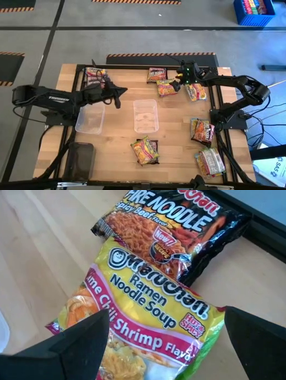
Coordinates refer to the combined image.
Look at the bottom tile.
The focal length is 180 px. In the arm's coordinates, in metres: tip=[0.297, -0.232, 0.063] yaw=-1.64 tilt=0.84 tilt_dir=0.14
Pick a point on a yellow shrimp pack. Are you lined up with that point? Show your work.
Yellow shrimp pack: at (144, 329)
Where the gripper would land if lowered straight down: (171, 329)
Offset right in the image: about -0.022 m
Offset up in the image: about 0.001 m
Image right, in the arm's axes = (cos(yaw), sin(yaw)) = (cos(-1.64), sin(-1.64)) = (-0.069, -0.998)
Image up, in the arm's axes = (-sin(yaw), cos(yaw)) = (0.998, -0.069)
Move = offset right * image right + offset up * image up = -0.022 * (-0.069, -0.998) + 0.001 * (0.998, -0.069) = (0.003, 0.022) m
New position = tip + move = (0.297, -0.232) + (0.003, 0.022) = (0.300, -0.210) m
Length of the move = sqrt(0.003^2 + 0.022^2) = 0.022 m
Lined up (within 0.02 m)? 0.022 >= 0.02, so no
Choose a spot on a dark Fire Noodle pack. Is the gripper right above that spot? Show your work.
Dark Fire Noodle pack: at (173, 223)
Where the gripper would land if lowered straight down: (171, 329)
Offset right in the image: about 0.008 m
Offset up in the image: about 0.107 m
Image right, in the arm's axes = (cos(yaw), sin(yaw)) = (cos(-1.64), sin(-1.64)) = (-0.069, -0.998)
Image up, in the arm's axes = (-sin(yaw), cos(yaw)) = (0.998, -0.069)
Move = offset right * image right + offset up * image up = 0.008 * (-0.069, -0.998) + 0.107 * (0.998, -0.069) = (0.106, -0.015) m
New position = tip + move = (0.297, -0.232) + (0.106, -0.015) = (0.403, -0.247) m
Length of the move = sqrt(0.106^2 + (-0.015)^2) = 0.107 m
Lined up (within 0.02 m)? 0.107 >= 0.02, so no
